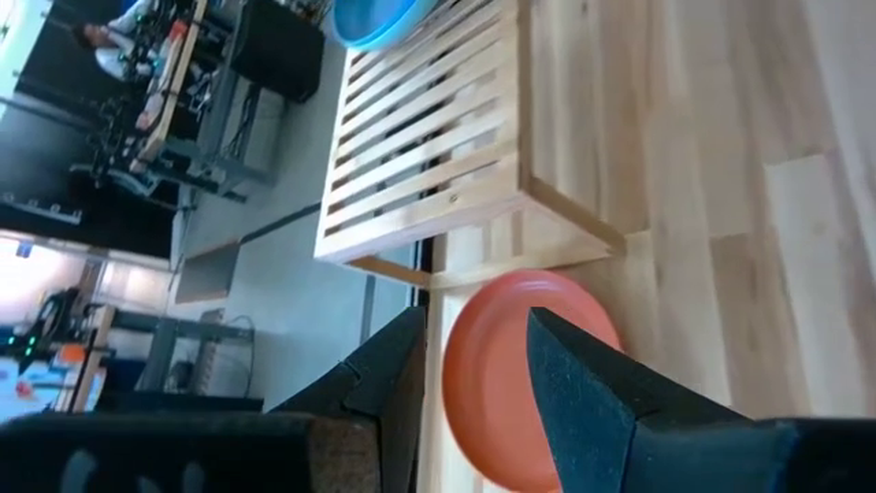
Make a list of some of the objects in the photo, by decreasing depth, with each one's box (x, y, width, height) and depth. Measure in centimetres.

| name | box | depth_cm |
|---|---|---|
| red plate | [442, 270, 178, 222] | 43.8 |
| wooden dish rack | [315, 0, 311, 289] | 38.2 |

